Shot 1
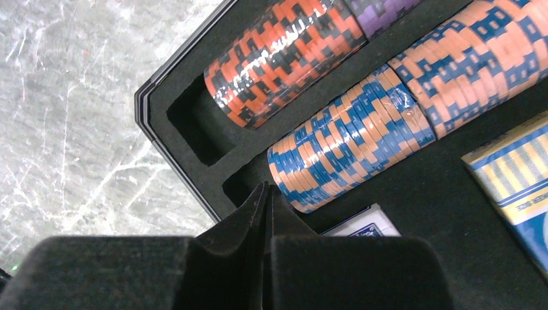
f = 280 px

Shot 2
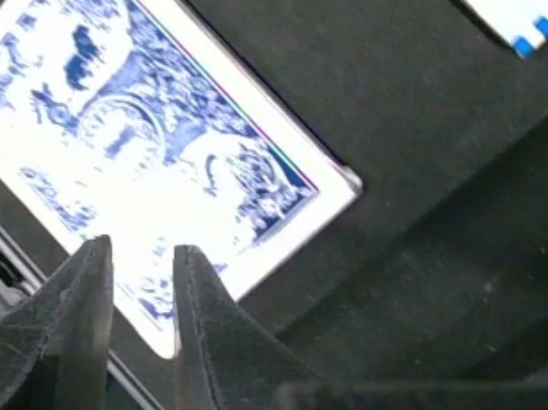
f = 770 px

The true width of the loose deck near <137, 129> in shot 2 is 9.0 cm.
